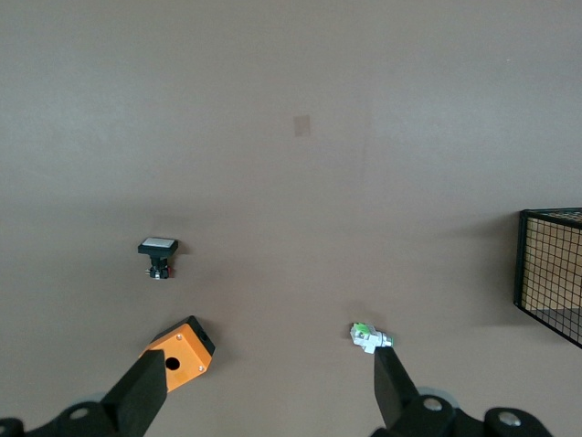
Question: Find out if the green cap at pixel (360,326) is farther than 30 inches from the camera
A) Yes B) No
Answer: B

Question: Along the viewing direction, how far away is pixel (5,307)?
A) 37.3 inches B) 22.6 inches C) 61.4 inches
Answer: B

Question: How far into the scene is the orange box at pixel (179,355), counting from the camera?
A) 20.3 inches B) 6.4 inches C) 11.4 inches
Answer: A

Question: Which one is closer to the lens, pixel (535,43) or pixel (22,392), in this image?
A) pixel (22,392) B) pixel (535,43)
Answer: B

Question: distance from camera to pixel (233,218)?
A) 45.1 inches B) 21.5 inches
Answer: B

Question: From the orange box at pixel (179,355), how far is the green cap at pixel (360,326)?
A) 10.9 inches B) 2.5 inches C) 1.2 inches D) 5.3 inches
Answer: A

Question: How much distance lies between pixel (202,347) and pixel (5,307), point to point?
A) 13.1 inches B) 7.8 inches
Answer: A

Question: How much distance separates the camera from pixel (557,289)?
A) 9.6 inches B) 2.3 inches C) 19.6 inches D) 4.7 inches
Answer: C

